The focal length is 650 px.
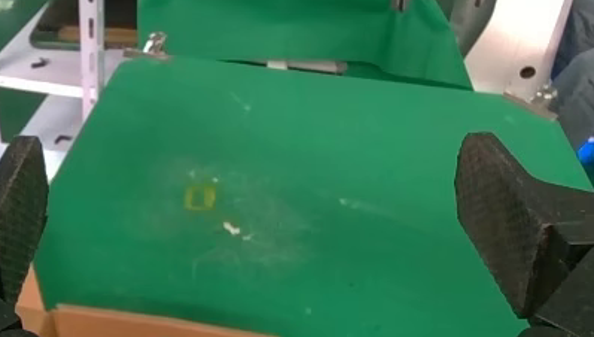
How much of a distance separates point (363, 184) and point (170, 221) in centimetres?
22.6

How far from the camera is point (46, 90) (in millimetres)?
1647

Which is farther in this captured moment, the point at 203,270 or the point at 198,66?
the point at 198,66

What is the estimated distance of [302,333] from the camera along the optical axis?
1.906 feet

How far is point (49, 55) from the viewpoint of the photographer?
69.29 inches

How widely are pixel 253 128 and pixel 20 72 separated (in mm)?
1126

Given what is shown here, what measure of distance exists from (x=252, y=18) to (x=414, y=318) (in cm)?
90.9

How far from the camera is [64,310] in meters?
0.491

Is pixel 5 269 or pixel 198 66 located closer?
pixel 5 269

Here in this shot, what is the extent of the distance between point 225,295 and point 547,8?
1.603m

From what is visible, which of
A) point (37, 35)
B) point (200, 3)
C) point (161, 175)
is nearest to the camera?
point (161, 175)

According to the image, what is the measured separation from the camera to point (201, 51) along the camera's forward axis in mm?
1423

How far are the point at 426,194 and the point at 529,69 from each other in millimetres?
1415

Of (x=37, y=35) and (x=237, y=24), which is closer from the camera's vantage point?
(x=237, y=24)

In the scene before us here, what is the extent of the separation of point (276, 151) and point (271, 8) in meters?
0.665

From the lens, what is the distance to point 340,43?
141.4cm

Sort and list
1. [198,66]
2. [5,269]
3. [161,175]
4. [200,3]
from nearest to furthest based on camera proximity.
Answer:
[5,269], [161,175], [198,66], [200,3]

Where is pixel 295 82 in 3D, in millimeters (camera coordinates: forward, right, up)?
(907, -4, 120)

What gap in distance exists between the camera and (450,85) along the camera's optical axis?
1.365 metres

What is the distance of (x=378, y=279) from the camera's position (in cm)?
64.3

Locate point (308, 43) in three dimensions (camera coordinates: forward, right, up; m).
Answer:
(1.414, 0.024, 0.272)

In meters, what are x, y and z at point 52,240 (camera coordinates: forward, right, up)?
(0.612, -0.237, -0.071)

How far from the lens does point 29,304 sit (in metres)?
0.487
